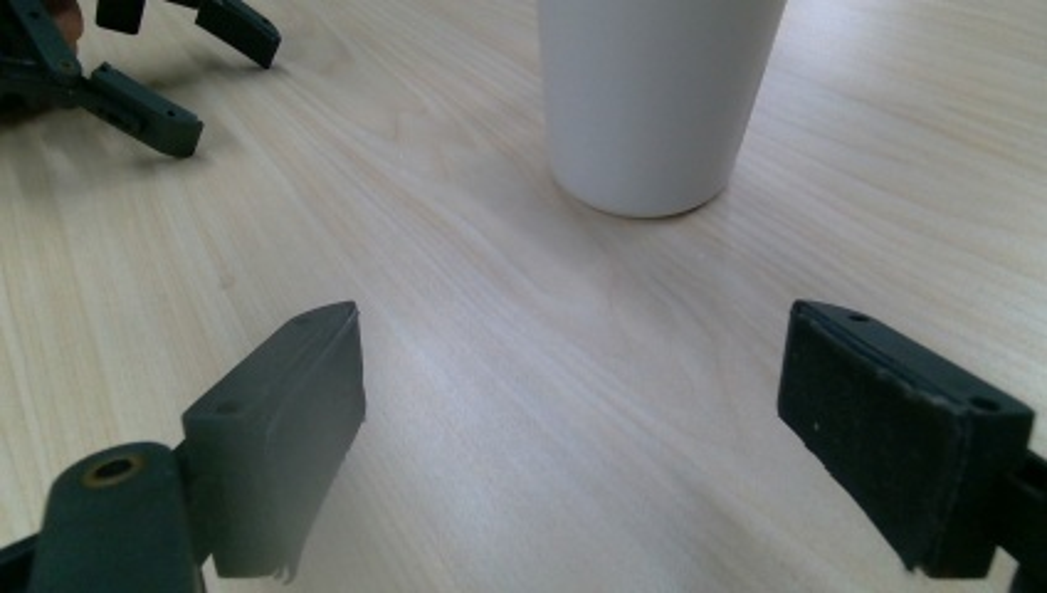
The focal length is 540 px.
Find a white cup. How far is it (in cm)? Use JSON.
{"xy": [655, 100], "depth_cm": 15.4}
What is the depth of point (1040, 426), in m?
0.136
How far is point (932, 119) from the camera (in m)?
0.219
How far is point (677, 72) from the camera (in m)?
0.147
